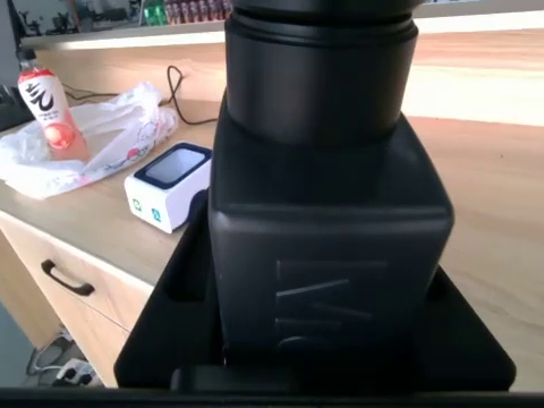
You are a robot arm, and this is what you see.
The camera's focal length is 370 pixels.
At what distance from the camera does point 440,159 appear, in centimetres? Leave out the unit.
52.7

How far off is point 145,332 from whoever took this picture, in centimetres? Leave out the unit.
7.1

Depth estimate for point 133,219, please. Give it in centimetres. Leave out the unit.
50.5

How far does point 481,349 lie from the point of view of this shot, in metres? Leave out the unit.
0.070

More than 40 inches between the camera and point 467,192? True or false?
false

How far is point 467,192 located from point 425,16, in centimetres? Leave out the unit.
23.9

